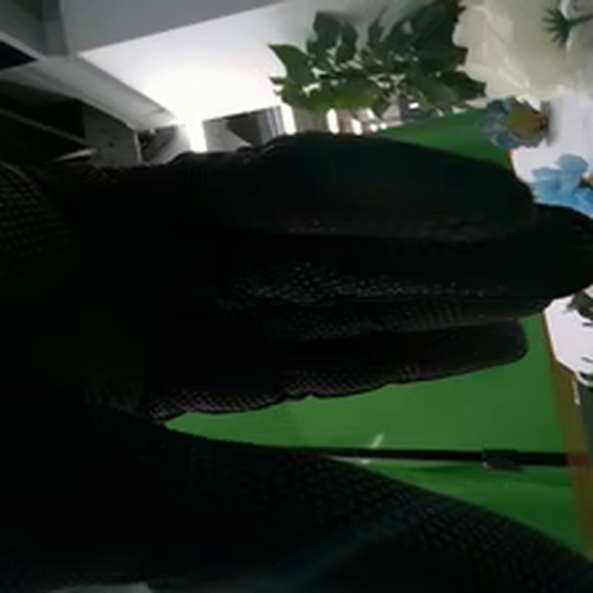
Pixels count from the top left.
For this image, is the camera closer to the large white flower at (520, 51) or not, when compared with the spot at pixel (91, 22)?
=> yes
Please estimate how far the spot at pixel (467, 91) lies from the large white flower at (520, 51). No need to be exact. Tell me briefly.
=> Best guess: 10 feet.
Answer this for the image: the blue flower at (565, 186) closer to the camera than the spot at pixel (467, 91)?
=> yes
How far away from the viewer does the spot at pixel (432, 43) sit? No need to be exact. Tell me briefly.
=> It's roughly 8 feet from the lens.
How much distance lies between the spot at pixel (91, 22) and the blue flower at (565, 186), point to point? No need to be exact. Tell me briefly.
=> I get 12 feet.
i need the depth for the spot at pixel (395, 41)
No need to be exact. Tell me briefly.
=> That's 8 feet.
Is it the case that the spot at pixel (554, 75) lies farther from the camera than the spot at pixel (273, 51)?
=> no
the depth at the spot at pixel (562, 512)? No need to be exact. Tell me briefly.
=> Looks like 4 feet.
